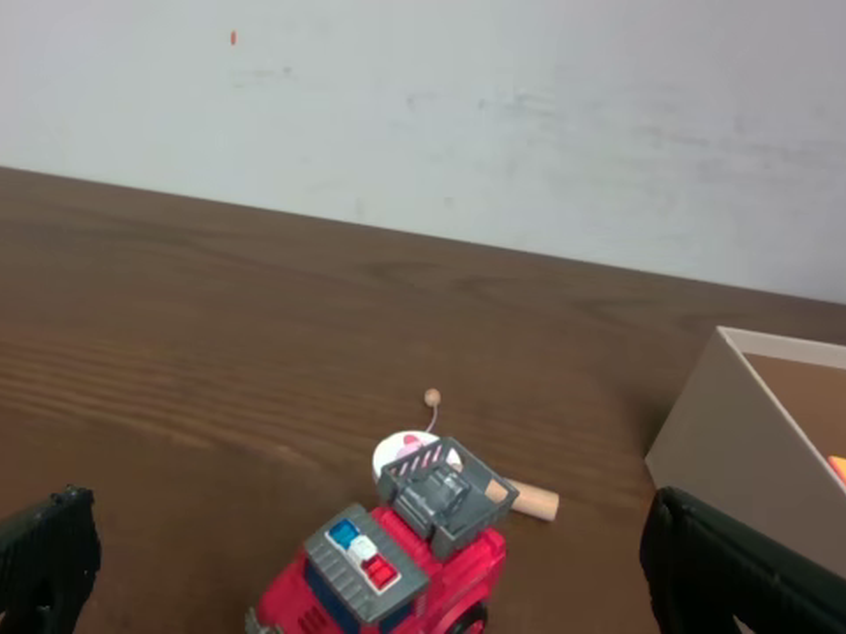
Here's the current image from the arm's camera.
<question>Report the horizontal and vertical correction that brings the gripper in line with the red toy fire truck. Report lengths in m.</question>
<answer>Right by 0.012m / down by 0.092m.</answer>
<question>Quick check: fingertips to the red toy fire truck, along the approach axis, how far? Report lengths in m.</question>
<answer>0.067m.</answer>
